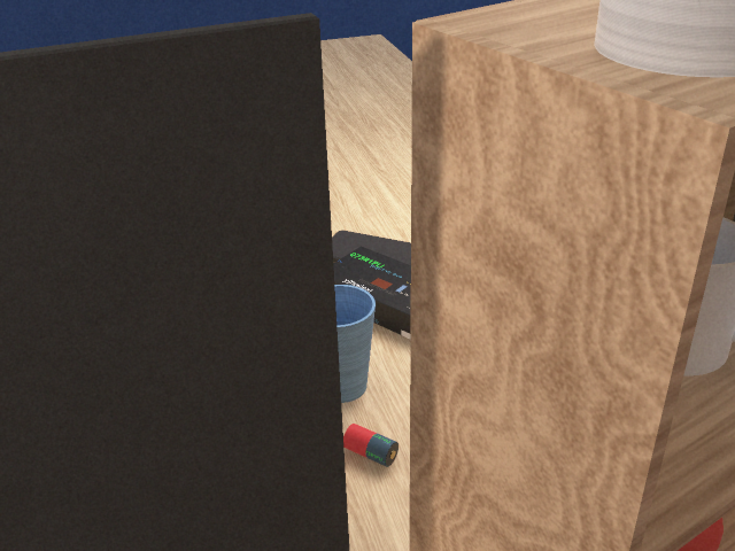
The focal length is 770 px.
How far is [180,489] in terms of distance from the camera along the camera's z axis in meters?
0.39

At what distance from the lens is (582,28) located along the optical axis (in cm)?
35.3

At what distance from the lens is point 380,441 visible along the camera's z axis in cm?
75.1

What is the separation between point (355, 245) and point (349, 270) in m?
0.12

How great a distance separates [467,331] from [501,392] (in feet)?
0.12

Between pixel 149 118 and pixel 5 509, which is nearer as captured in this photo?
pixel 149 118

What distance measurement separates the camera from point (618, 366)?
1.064 feet

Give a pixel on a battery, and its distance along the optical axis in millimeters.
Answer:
(370, 444), 752 millimeters

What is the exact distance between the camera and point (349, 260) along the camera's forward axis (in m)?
1.02

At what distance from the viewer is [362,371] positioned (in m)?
0.82

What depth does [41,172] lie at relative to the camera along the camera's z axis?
28.9cm

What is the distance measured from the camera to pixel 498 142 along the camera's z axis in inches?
13.47

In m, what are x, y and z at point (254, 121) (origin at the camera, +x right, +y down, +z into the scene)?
(-0.046, -0.062, 0.312)

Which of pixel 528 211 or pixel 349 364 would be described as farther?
pixel 349 364

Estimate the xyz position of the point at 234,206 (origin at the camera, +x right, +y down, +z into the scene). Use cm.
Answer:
(-5.6, -2.9, 32.7)

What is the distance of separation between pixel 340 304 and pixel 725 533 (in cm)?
42.6

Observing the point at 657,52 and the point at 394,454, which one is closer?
the point at 657,52

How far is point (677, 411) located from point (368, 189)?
86.0 cm
